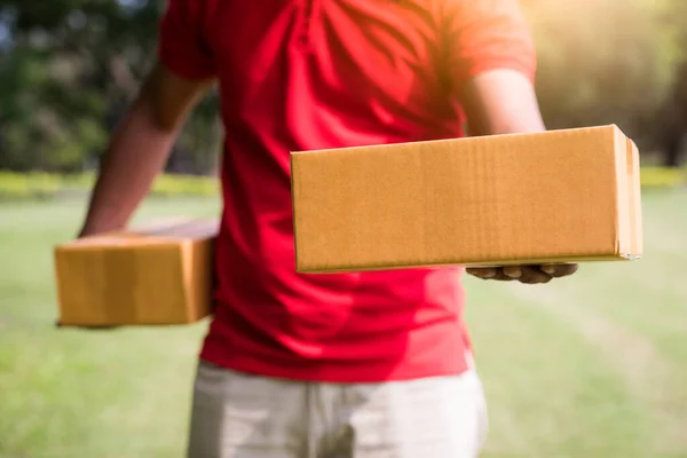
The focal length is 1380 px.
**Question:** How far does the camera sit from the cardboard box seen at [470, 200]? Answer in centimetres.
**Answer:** Looks like 112.6 cm.

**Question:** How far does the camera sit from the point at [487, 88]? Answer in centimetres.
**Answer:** Looks like 125.6 cm.

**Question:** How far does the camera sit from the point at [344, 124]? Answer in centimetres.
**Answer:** Looks like 137.4 cm.

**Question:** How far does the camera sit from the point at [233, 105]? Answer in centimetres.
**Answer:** Looks like 145.5 cm.

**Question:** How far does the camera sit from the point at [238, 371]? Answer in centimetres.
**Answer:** Looks like 141.6 cm.

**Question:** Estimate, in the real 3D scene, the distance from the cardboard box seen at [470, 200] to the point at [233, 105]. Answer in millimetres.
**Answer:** 409 mm or so.

